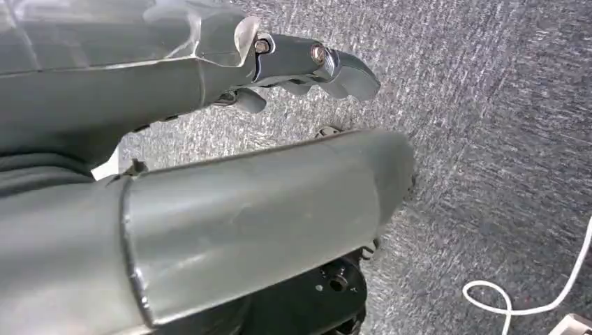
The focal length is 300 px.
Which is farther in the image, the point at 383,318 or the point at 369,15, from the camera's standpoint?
the point at 383,318

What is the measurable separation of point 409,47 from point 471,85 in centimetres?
13.1

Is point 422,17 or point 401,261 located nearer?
point 422,17

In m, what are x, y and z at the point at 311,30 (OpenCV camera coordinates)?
(0.034, -0.306, 0.665)

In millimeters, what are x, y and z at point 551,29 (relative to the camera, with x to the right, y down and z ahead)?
(388, -211, 454)

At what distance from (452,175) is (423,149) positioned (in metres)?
0.074

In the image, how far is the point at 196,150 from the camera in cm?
95.8

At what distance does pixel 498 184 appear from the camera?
54.7cm

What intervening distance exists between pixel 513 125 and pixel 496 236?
0.213 m

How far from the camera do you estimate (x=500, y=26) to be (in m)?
0.486

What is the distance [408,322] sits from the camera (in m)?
0.732

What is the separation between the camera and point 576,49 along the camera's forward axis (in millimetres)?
446

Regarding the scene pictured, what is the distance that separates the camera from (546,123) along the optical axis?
1.598 feet

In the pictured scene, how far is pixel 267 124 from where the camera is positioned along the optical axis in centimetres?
79.2

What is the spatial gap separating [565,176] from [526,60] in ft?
0.660

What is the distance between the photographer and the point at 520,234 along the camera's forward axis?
551 millimetres

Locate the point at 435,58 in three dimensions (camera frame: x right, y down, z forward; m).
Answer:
(0.255, -0.202, 0.547)

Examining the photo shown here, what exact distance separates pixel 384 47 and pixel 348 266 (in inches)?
17.64

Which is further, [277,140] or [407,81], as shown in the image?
[277,140]

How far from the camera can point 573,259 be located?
51.8 centimetres

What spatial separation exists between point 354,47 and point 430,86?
6.83 inches
